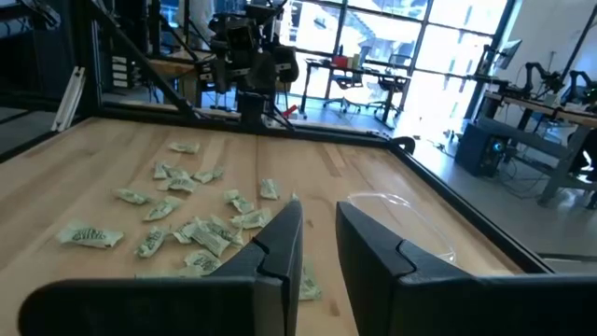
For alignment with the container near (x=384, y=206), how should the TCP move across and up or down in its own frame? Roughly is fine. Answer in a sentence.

The alignment correction needed for the container near (x=384, y=206) in the tool frame is 13 centimetres to the right and 18 centimetres down.

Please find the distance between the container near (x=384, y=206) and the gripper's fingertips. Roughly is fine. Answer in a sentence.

Measured from the fingertips, the container near (x=384, y=206) is 42 centimetres away.

